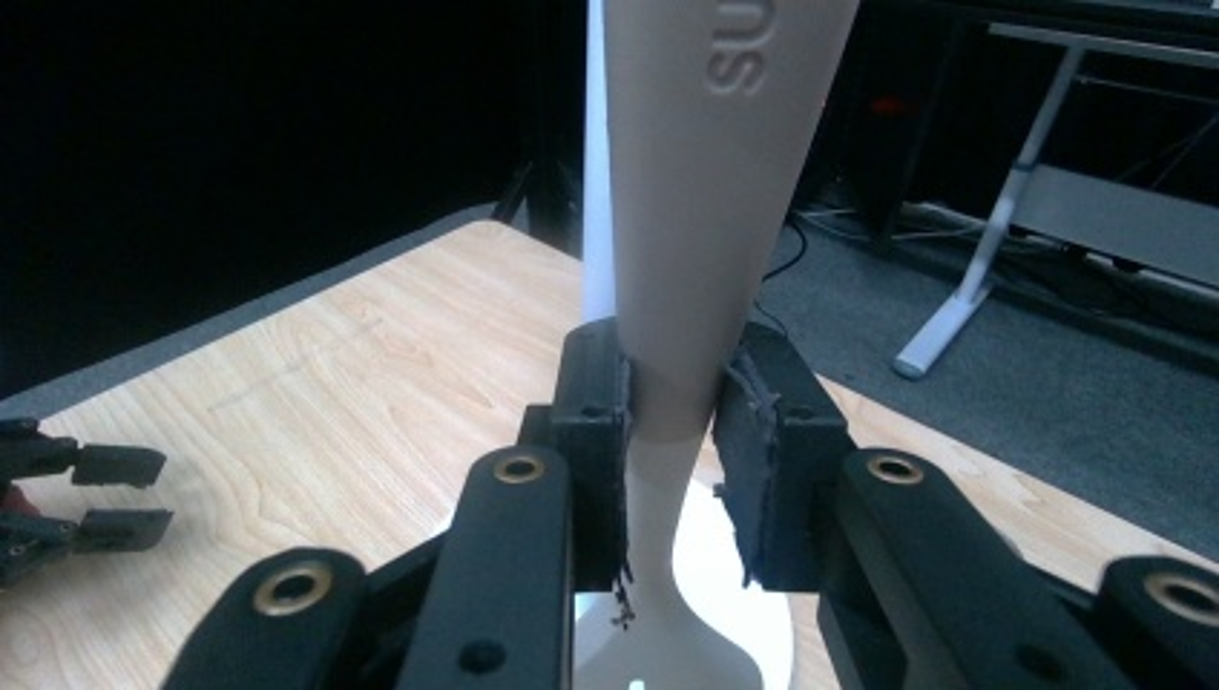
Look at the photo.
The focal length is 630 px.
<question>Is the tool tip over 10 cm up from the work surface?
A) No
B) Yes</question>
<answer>B</answer>
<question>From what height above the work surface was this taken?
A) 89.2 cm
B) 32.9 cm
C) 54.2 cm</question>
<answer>B</answer>
